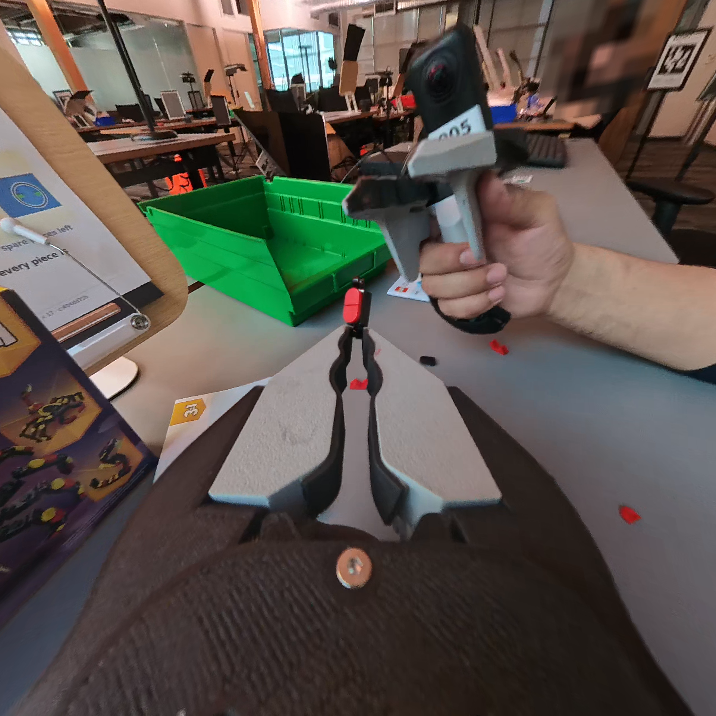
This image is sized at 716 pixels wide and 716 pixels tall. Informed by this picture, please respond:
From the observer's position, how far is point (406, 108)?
400.6 centimetres

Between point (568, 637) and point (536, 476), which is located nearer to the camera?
point (568, 637)

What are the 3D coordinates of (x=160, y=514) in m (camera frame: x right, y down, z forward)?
(-0.040, 0.032, 0.061)

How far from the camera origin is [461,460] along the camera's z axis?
0.072 m

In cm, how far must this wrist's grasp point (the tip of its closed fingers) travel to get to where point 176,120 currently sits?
601.0

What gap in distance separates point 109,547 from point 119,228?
237 millimetres

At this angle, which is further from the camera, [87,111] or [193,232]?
[87,111]

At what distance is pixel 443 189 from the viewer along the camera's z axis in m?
0.211

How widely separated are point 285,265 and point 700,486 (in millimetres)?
491

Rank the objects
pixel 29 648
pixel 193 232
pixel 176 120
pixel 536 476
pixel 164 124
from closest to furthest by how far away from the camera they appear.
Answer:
pixel 536 476
pixel 29 648
pixel 193 232
pixel 164 124
pixel 176 120

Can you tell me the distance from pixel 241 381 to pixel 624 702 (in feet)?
0.923

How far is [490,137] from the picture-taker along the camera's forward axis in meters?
0.144

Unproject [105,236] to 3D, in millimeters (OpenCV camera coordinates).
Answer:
(-200, -97, 238)

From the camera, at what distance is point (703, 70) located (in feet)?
13.391

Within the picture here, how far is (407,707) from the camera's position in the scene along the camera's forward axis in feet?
0.122

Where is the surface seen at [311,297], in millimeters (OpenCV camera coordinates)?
(-49, -65, 321)

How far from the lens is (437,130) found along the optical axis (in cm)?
23.0

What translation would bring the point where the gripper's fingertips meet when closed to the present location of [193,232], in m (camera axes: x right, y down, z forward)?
(-0.191, -0.131, 0.197)

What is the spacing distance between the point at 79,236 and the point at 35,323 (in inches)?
5.20

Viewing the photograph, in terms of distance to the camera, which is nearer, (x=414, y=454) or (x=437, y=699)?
(x=437, y=699)

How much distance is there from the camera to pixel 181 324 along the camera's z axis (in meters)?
0.360

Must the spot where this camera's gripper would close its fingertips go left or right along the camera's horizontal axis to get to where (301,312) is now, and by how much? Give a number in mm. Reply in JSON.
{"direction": "left", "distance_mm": 60}

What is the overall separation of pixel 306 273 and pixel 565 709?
17.93 inches

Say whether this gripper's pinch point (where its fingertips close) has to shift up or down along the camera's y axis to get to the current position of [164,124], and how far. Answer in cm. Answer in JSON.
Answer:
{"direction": "up", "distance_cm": 314.8}

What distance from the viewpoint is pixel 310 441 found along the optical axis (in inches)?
3.02

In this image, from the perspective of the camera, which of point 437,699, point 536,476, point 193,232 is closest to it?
point 437,699

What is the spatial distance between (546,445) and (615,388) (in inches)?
3.79
